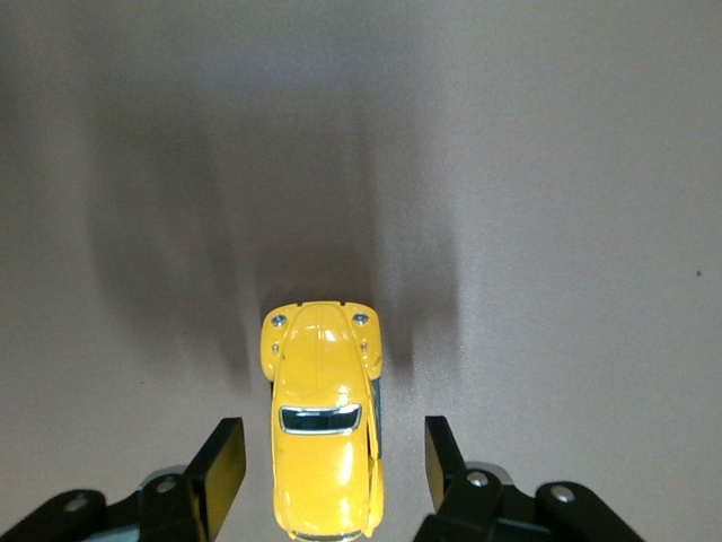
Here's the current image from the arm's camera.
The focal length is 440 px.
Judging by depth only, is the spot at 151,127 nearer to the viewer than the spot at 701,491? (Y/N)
Y.

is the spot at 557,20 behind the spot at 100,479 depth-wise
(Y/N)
N.

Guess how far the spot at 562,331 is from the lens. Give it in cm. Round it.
Around 18 centimeters.

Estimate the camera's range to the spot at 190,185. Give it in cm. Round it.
Around 17 centimeters.

